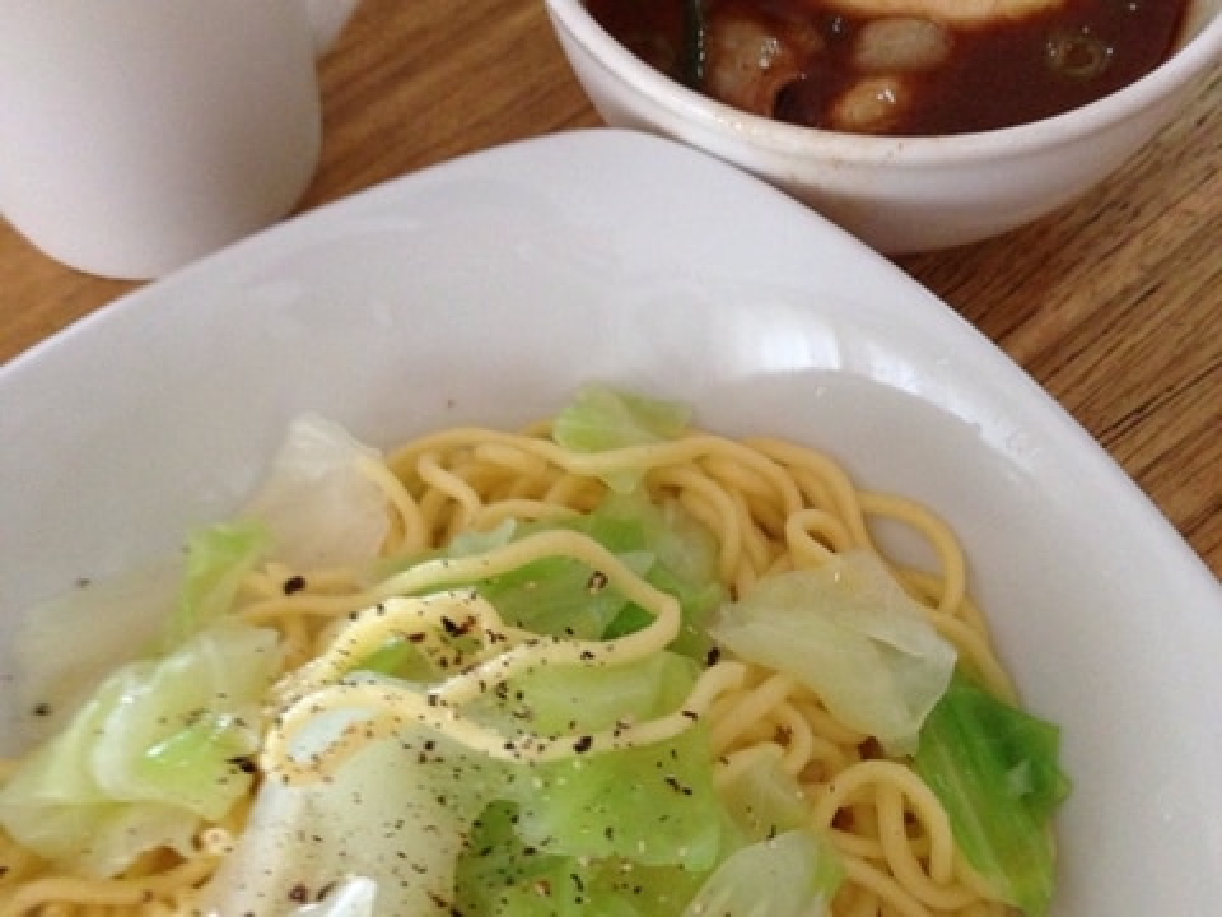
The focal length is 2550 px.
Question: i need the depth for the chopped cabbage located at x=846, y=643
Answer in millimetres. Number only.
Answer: 442

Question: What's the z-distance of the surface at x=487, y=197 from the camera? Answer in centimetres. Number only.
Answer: 48.0

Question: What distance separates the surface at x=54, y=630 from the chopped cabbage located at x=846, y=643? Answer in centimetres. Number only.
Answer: 14.0

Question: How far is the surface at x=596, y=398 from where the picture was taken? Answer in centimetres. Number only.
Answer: 48.1

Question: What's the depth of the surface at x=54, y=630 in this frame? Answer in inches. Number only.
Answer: 17.8

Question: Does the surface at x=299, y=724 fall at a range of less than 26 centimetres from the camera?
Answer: nope

